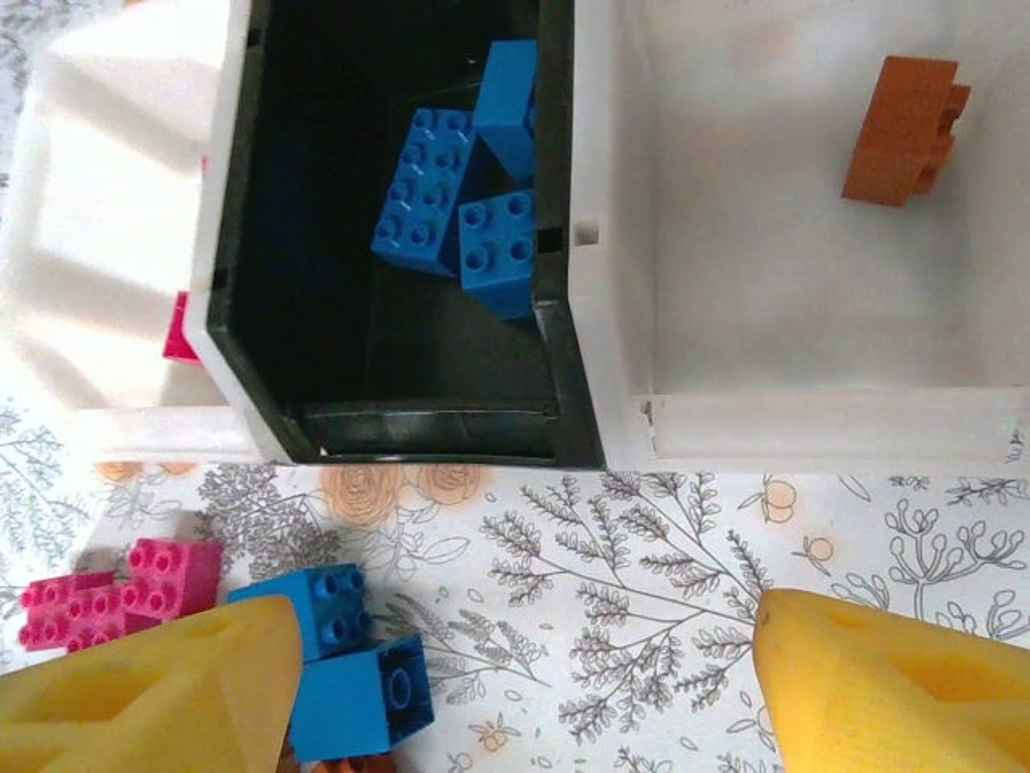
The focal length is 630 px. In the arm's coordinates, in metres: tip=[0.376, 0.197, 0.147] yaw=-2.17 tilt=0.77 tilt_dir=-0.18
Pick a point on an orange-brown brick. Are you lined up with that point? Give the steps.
Orange-brown brick: at (903, 148)
Spot straight below the gripper: (668, 577)
Gap right in the image ≈ 0.083 m
Gap up in the image ≈ 0.120 m
Image right, in the arm's axes = (cos(yaw), sin(yaw)) = (cos(-2.17), sin(-2.17)) = (-0.564, -0.826)
Image up, in the arm's axes = (-sin(yaw), cos(yaw)) = (0.826, -0.564)
Move = gap right × image right + gap up × image up = 0.083 × (-0.564, -0.826) + 0.120 × (0.826, -0.564) = (0.052, -0.136) m
Target = tip + move = (0.376, 0.197) + (0.052, -0.136) = (0.428, 0.061) m
Distance to move = √(0.052² + (-0.136)²) = 0.146 m
Lined up (within 0.02 m)? 0.146 ≥ 0.02, so no
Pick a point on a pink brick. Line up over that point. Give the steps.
Pink brick: at (173, 583)
Spot straight below the gripper: (668, 577)
Gap right in the image ≈ -0.202 m
Gap up in the image ≈ -0.001 m
Image right, in the arm's axes = (cos(yaw), sin(yaw)) = (cos(-2.17), sin(-2.17)) = (-0.564, -0.826)
Image up, in the arm's axes = (-sin(yaw), cos(yaw)) = (0.826, -0.564)
Move = gap right × image right + gap up × image up = -0.202 × (-0.564, -0.826) + (-0.001) × (0.826, -0.564) = (0.113, 0.167) m
Target = tip + move = (0.376, 0.197) + (0.113, 0.167) = (0.489, 0.364) m
Distance to move = √(0.113² + 0.167²) = 0.202 m
Lined up before the move (within 0.02 m)? 0.202 ≥ 0.02, so no
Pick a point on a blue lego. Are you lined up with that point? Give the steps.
Blue lego: at (494, 226)
Spot straight below the gripper: (668, 577)
Gap right in the image ≈ -0.041 m
Gap up in the image ≈ 0.116 m
Image right, in the arm's axes = (cos(yaw), sin(yaw)) = (cos(-2.17), sin(-2.17)) = (-0.564, -0.826)
Image up, in the arm's axes = (-sin(yaw), cos(yaw)) = (0.826, -0.564)
Move = gap right × image right + gap up × image up = -0.041 × (-0.564, -0.826) + 0.116 × (0.826, -0.564) = (0.119, -0.032) m
Target = tip + move = (0.376, 0.197) + (0.119, -0.032) = (0.495, 0.165) m
Distance to move = √(0.119² + (-0.032)²) = 0.123 m
Lined up (within 0.02 m)? 0.123 ≥ 0.02, so no
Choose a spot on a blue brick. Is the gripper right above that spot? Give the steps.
Blue brick: at (333, 620)
Spot straight below the gripper: (668, 577)
Gap right in the image ≈ -0.116 m
Gap up in the image ≈ -0.013 m
Image right, in the arm's axes = (cos(yaw), sin(yaw)) = (cos(-2.17), sin(-2.17)) = (-0.564, -0.826)
Image up, in the arm's axes = (-sin(yaw), cos(yaw)) = (0.826, -0.564)
Move = gap right × image right + gap up × image up = -0.116 × (-0.564, -0.826) + (-0.013) × (0.826, -0.564) = (0.055, 0.103) m
Target = tip + move = (0.376, 0.197) + (0.055, 0.103) = (0.431, 0.300) m
Distance to move = √(0.055² + 0.103²) = 0.117 m
Lined up (within 0.02 m)? 0.117 ≥ 0.02, so no
